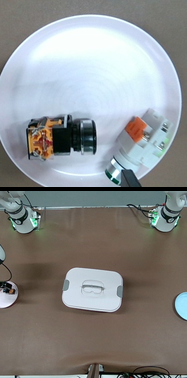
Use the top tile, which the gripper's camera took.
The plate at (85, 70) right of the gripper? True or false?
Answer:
True
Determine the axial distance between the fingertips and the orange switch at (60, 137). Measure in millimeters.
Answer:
Approx. 47 millimeters
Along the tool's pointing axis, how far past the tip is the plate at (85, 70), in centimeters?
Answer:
Approx. 7 centimeters
